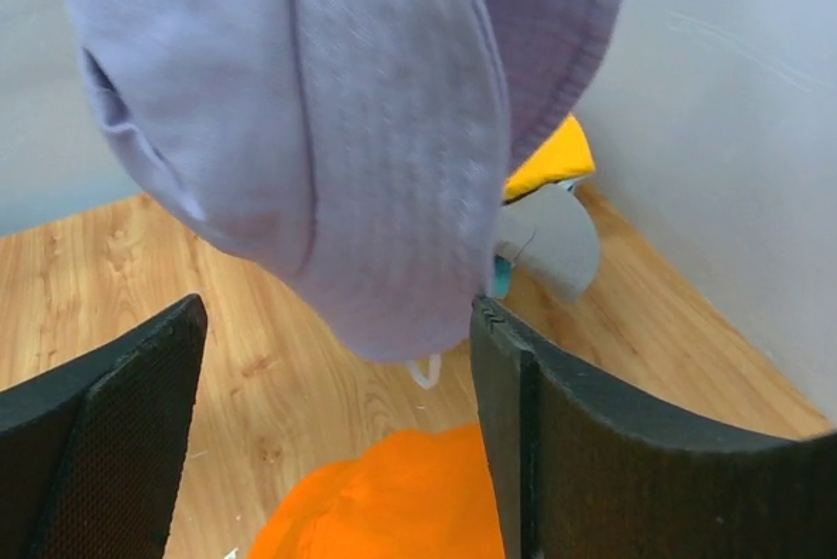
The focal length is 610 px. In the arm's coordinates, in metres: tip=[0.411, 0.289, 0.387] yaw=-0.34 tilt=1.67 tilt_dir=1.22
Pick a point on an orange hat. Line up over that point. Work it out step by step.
Orange hat: at (388, 512)
Where the gripper would land: (373, 520)
Error right in the image ≈ 0.006 m
Error up in the image ≈ 0.003 m
Image right, in the arm's axes = (cos(yaw), sin(yaw)) = (cos(-0.34), sin(-0.34)) = (0.943, -0.333)
Image up, in the arm's axes = (-sin(yaw), cos(yaw)) = (0.333, 0.943)
Move = error right * image right + error up * image up = 0.006 * (0.943, -0.333) + 0.003 * (0.333, 0.943) = (0.007, 0.001) m
New position = tip + move = (0.411, 0.289) + (0.007, 0.001) = (0.418, 0.290) m
Distance to move = sqrt(0.007^2 + 0.001^2) = 0.007 m
Lined up before moving (within 0.02 m)? 0.007 < 0.02, so yes
